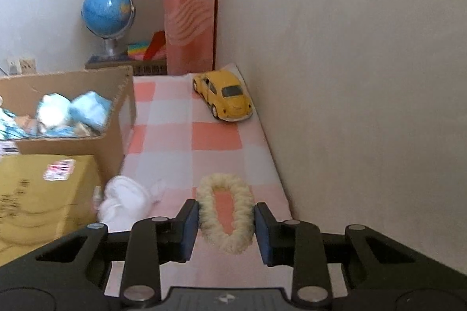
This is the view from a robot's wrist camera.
The cream scrunchie near (235, 242) is at a depth of 12.7 centimetres.
The distance from the camera to the yellow toy car near (220, 89) is 35.9 centimetres.
From the viewpoint of this photo, the cardboard box near (23, 89) is 31.8 centimetres away.
The true width of the yellow toy car near (220, 89) is 5.1 centimetres.
